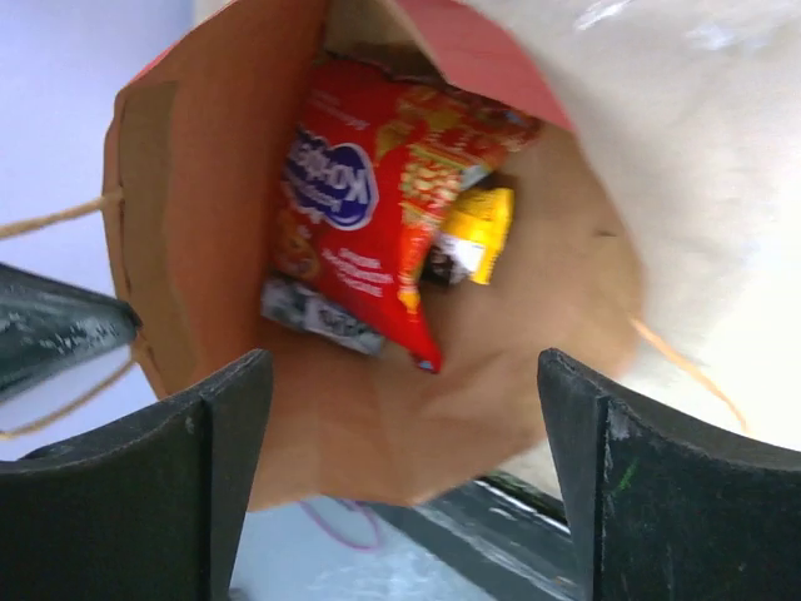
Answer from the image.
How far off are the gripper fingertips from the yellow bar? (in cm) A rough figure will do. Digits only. 20
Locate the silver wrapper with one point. <313, 318>
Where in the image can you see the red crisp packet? <362, 213>
